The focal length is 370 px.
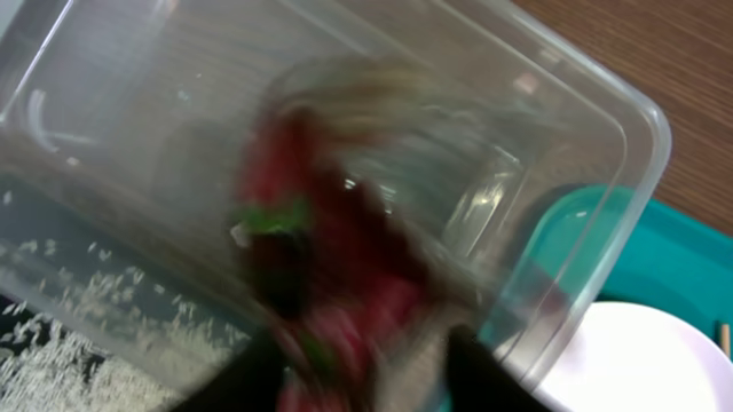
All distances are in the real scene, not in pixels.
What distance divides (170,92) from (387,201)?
0.157 meters

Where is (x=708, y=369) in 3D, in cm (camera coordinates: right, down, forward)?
(21.3, 10.1, 23.0)

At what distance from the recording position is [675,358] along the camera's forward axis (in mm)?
237

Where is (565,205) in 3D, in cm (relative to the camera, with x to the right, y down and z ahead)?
(13.0, -0.1, 24.4)

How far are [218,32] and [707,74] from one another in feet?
1.075

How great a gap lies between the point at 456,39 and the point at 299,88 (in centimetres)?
10.9

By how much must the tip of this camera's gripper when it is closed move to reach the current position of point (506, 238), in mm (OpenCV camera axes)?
(92, -13, 147)

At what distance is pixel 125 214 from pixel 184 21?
0.131 metres

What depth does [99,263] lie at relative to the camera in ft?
0.794

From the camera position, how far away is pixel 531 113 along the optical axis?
0.246 meters

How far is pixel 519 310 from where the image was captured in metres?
0.242

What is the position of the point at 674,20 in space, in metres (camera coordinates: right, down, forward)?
(0.208, -0.127, 0.250)

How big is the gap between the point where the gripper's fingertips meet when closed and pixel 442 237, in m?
0.154

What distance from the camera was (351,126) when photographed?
0.239 meters

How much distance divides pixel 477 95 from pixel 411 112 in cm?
4.4

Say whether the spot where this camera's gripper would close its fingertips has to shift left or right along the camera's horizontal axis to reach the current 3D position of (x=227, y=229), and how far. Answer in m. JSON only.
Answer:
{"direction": "left", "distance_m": 0.090}

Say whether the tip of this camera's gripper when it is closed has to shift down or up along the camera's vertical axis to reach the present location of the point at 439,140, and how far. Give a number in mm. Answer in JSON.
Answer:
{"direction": "up", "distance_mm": 77}

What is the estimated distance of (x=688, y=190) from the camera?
0.251 meters

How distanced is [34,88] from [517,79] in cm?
31.1

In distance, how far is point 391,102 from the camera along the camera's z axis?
239 mm

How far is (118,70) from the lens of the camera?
23.6cm

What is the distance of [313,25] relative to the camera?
236 millimetres
